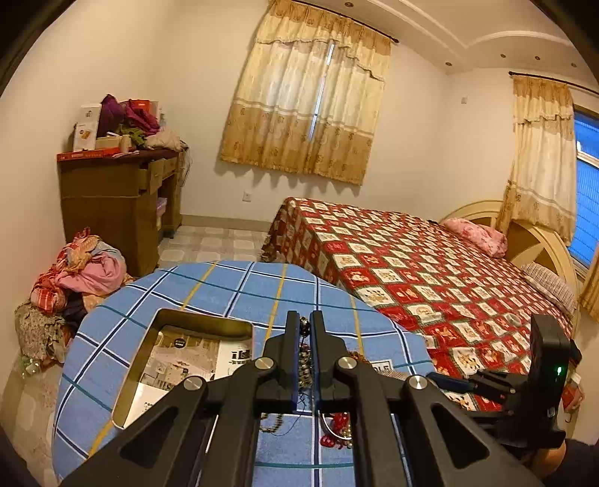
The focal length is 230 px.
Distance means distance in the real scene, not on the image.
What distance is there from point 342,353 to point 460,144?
9.692 ft

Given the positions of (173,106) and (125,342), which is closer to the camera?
(125,342)

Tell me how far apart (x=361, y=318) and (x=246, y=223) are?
2.066 metres

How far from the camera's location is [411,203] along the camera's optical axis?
265.4cm

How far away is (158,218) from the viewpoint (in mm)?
1436

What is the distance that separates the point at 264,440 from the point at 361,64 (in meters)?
2.762

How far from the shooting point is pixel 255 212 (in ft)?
7.543

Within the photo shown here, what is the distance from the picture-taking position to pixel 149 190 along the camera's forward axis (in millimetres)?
942

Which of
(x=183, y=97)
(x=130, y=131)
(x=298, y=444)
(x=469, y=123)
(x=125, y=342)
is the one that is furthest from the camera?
(x=469, y=123)

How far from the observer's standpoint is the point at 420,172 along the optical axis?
2.469m

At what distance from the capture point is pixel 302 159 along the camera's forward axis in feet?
6.813

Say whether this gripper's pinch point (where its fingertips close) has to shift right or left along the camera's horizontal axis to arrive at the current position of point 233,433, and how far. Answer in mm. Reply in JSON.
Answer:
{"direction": "left", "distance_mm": 17}

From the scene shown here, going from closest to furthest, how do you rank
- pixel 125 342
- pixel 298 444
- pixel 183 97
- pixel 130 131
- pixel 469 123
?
pixel 298 444 → pixel 125 342 → pixel 130 131 → pixel 183 97 → pixel 469 123

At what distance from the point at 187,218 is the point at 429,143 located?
2931mm

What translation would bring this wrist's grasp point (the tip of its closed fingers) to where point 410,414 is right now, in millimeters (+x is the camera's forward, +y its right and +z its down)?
(-78, 33, 12)

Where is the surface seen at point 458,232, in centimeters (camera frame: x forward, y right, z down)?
(167.4, 136.5, -22.7)

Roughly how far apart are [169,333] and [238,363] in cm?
11.8

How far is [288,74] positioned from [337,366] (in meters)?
2.358

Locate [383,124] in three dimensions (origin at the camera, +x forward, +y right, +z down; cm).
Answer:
(210.5, 89.4, -146.5)

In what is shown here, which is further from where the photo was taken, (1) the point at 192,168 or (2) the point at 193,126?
(1) the point at 192,168

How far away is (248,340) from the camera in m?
0.328

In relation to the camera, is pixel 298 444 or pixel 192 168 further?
pixel 192 168

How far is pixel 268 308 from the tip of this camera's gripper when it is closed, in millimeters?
296

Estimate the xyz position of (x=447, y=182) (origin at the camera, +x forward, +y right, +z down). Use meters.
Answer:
(2.199, 1.696, -0.884)

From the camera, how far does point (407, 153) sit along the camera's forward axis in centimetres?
231.1

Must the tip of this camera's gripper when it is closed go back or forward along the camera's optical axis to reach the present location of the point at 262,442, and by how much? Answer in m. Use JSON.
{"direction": "forward", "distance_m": 0.064}

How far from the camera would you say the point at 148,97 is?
1388 millimetres
